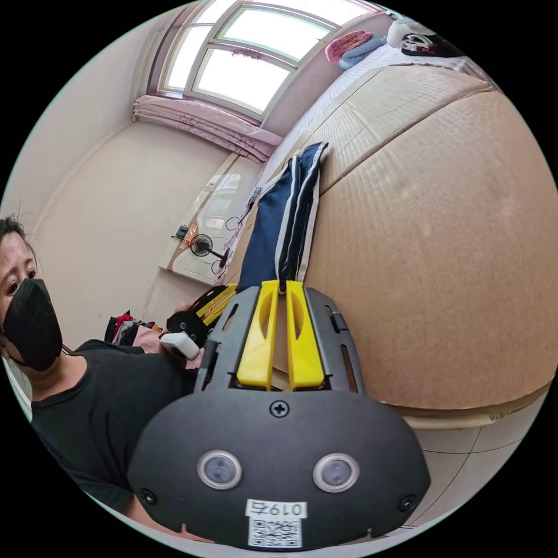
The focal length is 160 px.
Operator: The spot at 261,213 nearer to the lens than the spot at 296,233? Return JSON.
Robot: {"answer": false}
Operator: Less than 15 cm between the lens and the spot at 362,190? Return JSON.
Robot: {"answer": false}
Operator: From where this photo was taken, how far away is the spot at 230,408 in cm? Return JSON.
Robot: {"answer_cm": 4.4}
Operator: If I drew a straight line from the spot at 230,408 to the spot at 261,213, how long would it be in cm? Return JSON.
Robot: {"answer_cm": 61.0}
